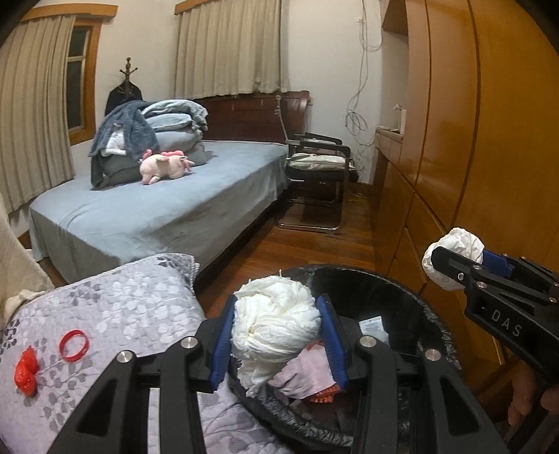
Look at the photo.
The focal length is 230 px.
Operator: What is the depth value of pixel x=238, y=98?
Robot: Close to 217.9 cm.
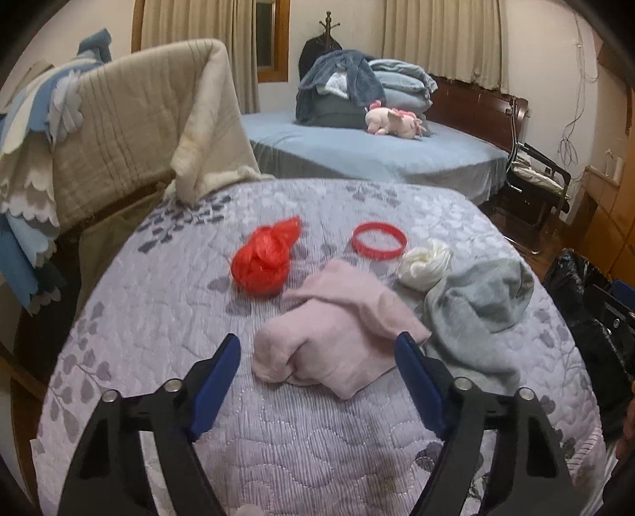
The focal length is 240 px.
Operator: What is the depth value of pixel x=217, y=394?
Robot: Close to 7.6 cm.
